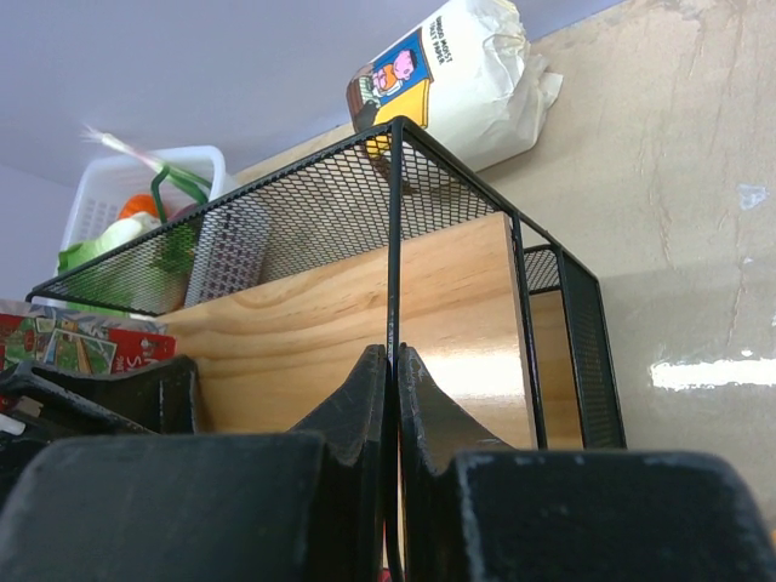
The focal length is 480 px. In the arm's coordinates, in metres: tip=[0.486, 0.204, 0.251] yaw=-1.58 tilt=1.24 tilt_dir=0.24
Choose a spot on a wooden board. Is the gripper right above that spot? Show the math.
Wooden board: pixel (273, 346)
Spot straight below the gripper: (482, 375)
Offset right in the image ≈ -0.128 m
Offset up in the image ≈ 0.026 m
Image right, in the arm's axes = (cos(yaw), sin(yaw)) = (cos(-1.58), sin(-1.58)) = (-0.009, -1.000)
Image up, in the arm's axes = (-sin(yaw), cos(yaw)) = (1.000, -0.009)
Move = offset right × image right + offset up × image up = -0.128 × (-0.009, -1.000) + 0.026 × (1.000, -0.009) = (0.027, 0.128) m
New position = tip + move = (0.486, 0.204) + (0.027, 0.128) = (0.513, 0.332) m
Length of the move = √(0.027² + 0.128²) = 0.131 m
Lined up (within 0.02 m)? 0.131 ≥ 0.02, so no
